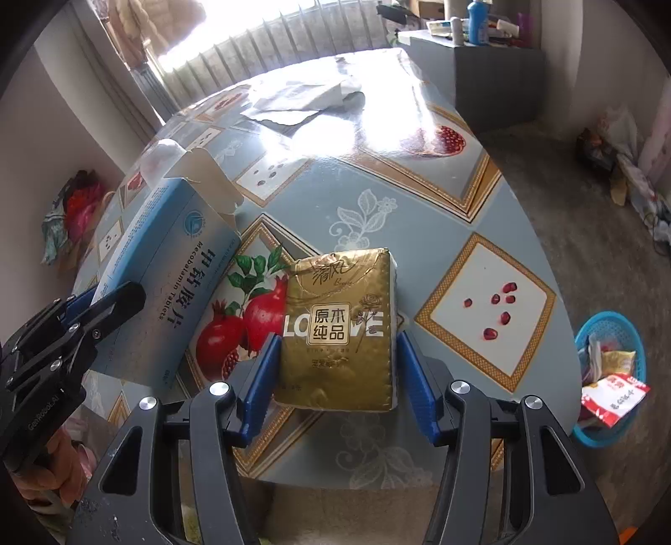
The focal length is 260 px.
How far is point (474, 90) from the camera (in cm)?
65.2
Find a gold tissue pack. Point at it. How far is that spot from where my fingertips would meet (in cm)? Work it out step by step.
Where the fingertips would meet: at (345, 347), depth ≈ 12.9 cm
Gold tissue pack: at (340, 327), depth ≈ 10.6 cm
Forward = object depth − fingertip depth = 10.6 − 12.9 = -2.3 cm
Right of the fingertips ≈ -0.2 cm
Down from the fingertips ≈ -1.5 cm
Straight-line distance = √(forward² + right² + down²) = √((-2.3)² + (-0.2)² + (-1.5)²) = 2.8 cm
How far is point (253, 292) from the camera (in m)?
0.162
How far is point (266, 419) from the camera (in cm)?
12.1
